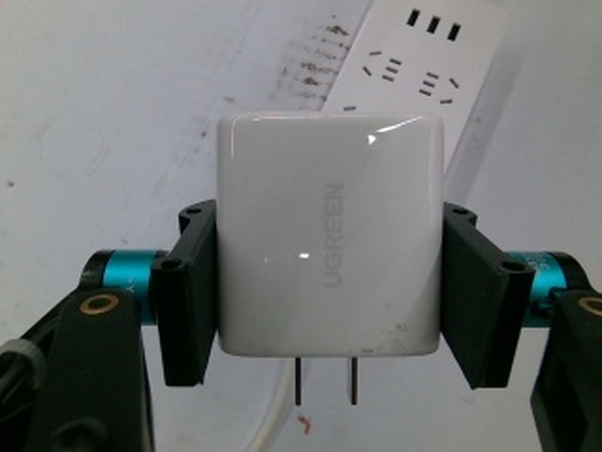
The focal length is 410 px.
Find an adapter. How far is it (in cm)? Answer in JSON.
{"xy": [328, 176], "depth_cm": 7.7}
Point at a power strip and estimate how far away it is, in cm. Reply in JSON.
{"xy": [414, 70], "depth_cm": 26.1}
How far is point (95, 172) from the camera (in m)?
0.30
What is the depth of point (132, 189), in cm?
29.1
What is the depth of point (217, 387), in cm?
26.3
